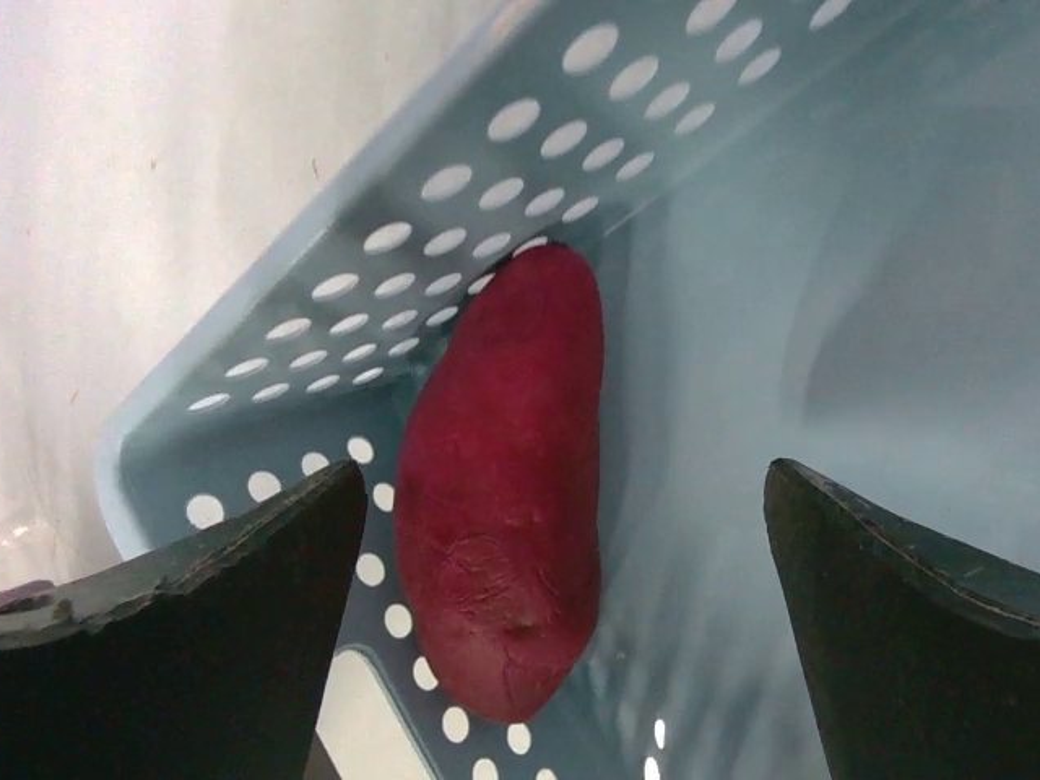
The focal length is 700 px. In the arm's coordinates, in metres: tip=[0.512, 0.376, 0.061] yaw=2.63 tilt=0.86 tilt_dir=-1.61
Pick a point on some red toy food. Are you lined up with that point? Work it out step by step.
Red toy food: pixel (496, 504)
Where the gripper would land if lowered vertically: (563, 473)
Error right in the picture ≈ -0.011 m
Error up in the picture ≈ -0.006 m
Picture right, in the arm's axes = (cos(yaw), sin(yaw)) = (cos(2.63), sin(2.63)) = (-0.872, 0.490)
Picture up, in the arm's axes = (-sin(yaw), cos(yaw)) = (-0.490, -0.872)
Move = error right * picture right + error up * picture up = -0.011 * (-0.872, 0.490) + (-0.006) * (-0.490, -0.872) = (0.013, 0.000) m
Goal = tip + move = (0.512, 0.376) + (0.013, 0.000) = (0.525, 0.376) m
Distance to move = sqrt(0.013^2 + 0.000^2) = 0.013 m
Lined up (within 0.02 m)? 0.013 < 0.02, so yes
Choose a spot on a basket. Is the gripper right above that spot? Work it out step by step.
Basket: pixel (897, 199)
Where the gripper would land if lowered vertically: (563, 473)
Error right in the picture ≈ 0.059 m
Error up in the picture ≈ 0.057 m
Picture right, in the arm's axes = (cos(yaw), sin(yaw)) = (cos(2.63), sin(2.63)) = (-0.872, 0.490)
Picture up, in the arm's axes = (-sin(yaw), cos(yaw)) = (-0.490, -0.872)
Move = error right * picture right + error up * picture up = 0.059 * (-0.872, 0.490) + 0.057 * (-0.490, -0.872) = (-0.079, -0.021) m
Goal = tip + move = (0.512, 0.376) + (-0.079, -0.021) = (0.433, 0.355) m
Distance to move = sqrt((-0.079)^2 + (-0.021)^2) = 0.082 m
Lined up (within 0.02 m)? 0.082 >= 0.02, so no
